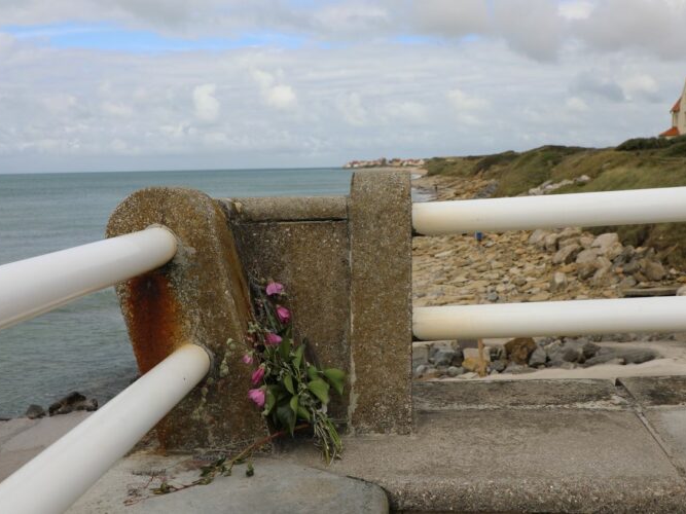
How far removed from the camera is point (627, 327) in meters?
2.65

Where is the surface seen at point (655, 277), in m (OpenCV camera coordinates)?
(5.53, 0.36, 13.58)

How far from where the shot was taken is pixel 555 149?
50.7 m

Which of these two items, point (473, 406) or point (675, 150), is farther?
point (675, 150)

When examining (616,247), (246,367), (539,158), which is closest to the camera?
(246,367)

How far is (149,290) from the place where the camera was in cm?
254

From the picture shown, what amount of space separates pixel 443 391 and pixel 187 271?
1.24 meters

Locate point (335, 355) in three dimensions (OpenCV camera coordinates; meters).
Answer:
(-0.03, 0.36, 2.82)

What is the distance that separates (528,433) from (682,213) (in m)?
0.90

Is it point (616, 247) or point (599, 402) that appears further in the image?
point (616, 247)

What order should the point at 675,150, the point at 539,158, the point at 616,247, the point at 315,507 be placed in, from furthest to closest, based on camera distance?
the point at 539,158 > the point at 675,150 > the point at 616,247 > the point at 315,507

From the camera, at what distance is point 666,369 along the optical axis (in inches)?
236

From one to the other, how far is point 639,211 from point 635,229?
14.3 meters

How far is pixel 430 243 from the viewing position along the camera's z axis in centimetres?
2654

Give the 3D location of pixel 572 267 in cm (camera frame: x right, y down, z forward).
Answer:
(476, 22, 1590)

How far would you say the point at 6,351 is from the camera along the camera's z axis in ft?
44.1

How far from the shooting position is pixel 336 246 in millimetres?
2789

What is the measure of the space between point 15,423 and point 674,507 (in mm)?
8521

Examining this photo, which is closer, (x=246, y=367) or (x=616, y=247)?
(x=246, y=367)

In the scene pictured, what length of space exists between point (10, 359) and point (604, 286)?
10.5 metres

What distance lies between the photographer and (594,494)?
2.22 meters

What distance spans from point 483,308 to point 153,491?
126 centimetres

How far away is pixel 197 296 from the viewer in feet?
8.20
